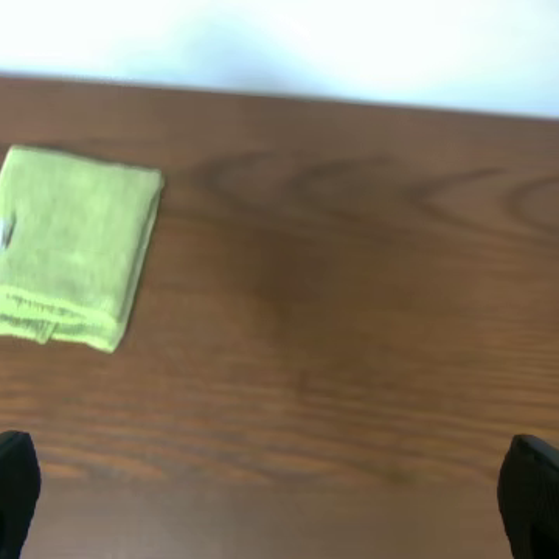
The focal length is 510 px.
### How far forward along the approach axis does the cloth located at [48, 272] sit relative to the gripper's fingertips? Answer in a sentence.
It's 27.0cm.

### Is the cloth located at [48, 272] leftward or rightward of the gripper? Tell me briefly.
The cloth located at [48, 272]? left.

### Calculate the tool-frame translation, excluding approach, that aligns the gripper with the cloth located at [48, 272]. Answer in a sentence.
Go 16.1cm to the left and 8.8cm down.

